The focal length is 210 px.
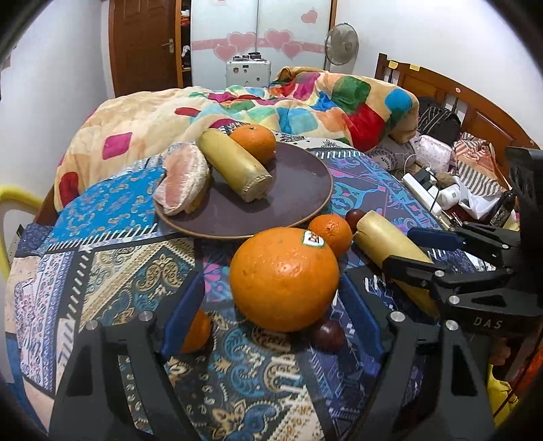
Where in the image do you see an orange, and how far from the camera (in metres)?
(253, 141), 0.233 metres

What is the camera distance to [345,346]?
11.3 centimetres

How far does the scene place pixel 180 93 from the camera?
2.353 feet

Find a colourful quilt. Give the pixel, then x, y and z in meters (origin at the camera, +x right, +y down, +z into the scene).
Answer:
[305, 105], at (0.114, -0.383, 0.627)

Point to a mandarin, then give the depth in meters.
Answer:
(331, 234), 0.147 meters

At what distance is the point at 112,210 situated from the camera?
20.4cm

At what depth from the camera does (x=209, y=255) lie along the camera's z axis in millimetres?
167

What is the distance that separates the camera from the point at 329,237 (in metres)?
0.146

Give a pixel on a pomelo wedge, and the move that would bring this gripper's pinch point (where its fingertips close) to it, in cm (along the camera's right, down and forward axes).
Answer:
(183, 183), offset (-8.1, -6.7, 4.7)

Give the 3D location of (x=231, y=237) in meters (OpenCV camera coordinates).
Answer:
(-0.030, 0.013, 0.150)

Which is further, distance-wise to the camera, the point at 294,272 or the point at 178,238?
the point at 178,238

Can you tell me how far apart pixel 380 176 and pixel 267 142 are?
6.52 inches

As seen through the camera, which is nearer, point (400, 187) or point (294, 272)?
point (294, 272)

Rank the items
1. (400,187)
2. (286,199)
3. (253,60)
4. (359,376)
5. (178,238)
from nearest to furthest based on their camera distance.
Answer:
(359,376), (178,238), (286,199), (400,187), (253,60)

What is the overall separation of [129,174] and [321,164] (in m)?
0.268

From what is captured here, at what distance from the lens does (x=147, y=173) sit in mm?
253

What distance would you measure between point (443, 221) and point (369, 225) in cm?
55.6

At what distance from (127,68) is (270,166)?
2.667 meters

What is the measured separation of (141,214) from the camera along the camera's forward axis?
0.660 ft

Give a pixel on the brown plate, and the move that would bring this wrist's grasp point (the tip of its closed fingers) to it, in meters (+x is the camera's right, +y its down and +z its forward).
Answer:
[299, 193], offset (0.028, -0.061, 0.085)

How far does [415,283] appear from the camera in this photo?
0.113 m

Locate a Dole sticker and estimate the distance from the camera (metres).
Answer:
(313, 239), 0.114 metres

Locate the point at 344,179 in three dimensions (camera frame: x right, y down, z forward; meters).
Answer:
(0.096, -0.052, 0.261)
